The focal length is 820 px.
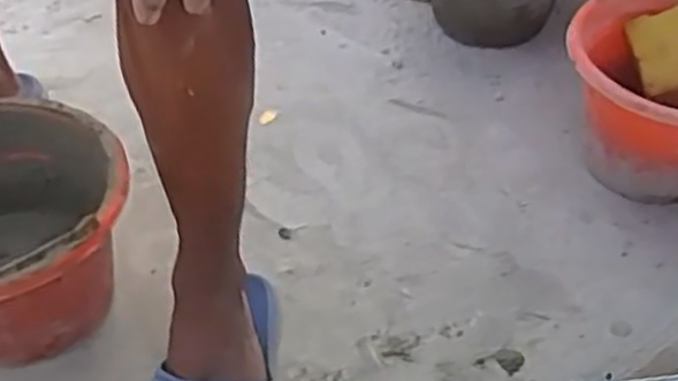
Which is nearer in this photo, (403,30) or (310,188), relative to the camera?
(310,188)

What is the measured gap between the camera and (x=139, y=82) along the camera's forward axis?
1.923 feet

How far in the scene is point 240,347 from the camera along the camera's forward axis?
0.723m

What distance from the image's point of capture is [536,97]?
3.425 ft

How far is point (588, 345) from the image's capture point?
30.32 inches

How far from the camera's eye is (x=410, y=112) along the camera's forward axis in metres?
1.027

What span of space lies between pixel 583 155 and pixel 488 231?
0.520ft

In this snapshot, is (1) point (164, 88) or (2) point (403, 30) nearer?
(1) point (164, 88)

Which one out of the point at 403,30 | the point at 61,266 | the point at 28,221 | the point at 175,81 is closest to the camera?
the point at 175,81

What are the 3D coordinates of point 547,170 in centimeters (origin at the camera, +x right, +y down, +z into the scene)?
(24.0, -2.3, 93.3)

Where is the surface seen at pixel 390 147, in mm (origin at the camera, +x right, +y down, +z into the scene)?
(63, -50, 992)

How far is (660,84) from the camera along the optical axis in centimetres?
86.7

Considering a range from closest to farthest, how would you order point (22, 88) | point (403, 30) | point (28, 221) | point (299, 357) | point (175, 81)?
point (175, 81) < point (299, 357) < point (28, 221) < point (22, 88) < point (403, 30)

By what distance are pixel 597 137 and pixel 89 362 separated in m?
0.563

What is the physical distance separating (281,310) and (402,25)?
50.3 cm

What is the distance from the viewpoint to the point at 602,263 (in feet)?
2.766

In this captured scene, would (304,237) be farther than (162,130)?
Yes

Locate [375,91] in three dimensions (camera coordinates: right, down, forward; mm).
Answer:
(49, -125, 1062)

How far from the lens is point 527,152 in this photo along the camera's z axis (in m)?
0.954

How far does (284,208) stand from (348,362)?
21.5 cm

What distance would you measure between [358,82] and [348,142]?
114 mm

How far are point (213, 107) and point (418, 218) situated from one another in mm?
394

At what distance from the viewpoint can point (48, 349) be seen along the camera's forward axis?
2.555 feet
